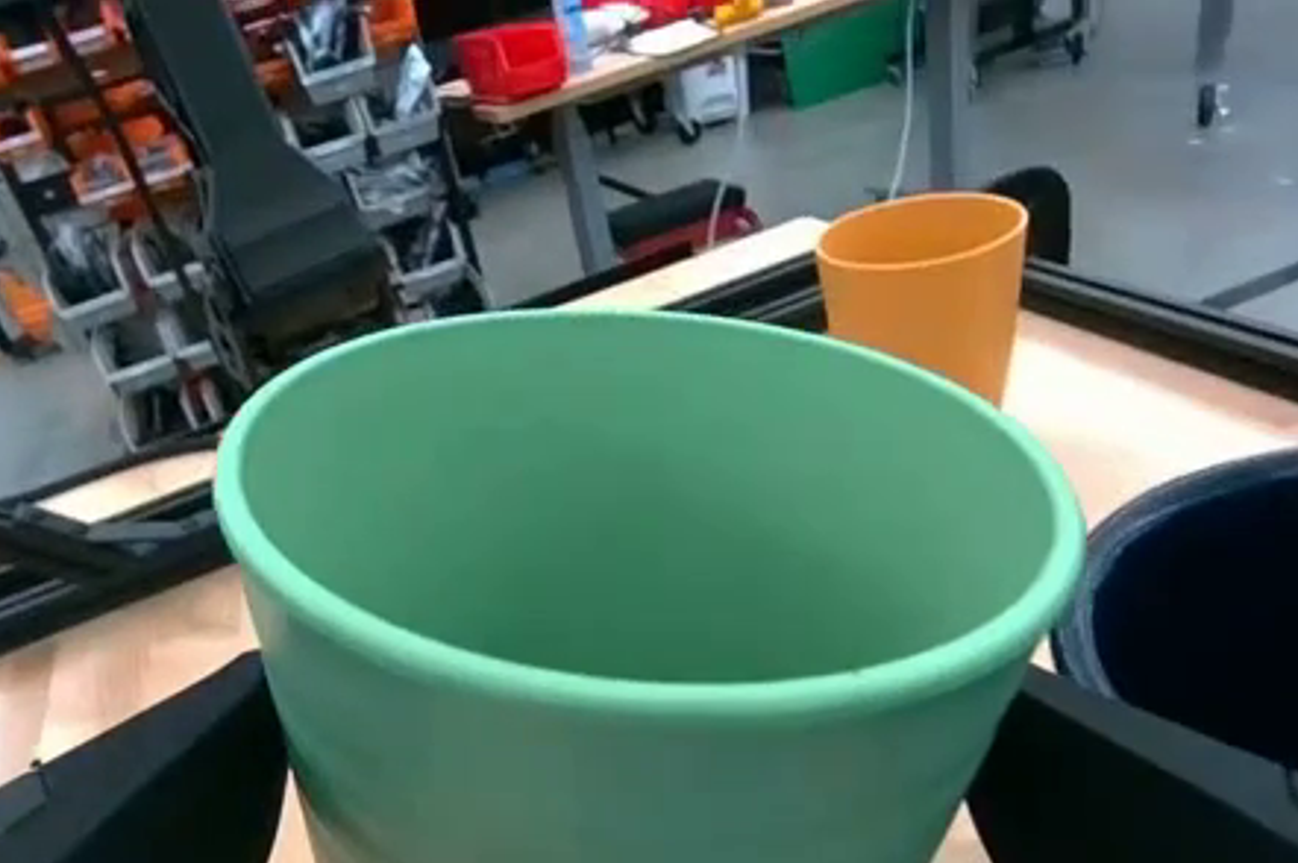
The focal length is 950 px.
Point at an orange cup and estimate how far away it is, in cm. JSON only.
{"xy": [885, 242], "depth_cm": 40.3}
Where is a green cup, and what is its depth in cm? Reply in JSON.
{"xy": [662, 553], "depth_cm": 14.6}
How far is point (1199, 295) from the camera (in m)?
2.09
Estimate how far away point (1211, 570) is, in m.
0.17
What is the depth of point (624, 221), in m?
2.53
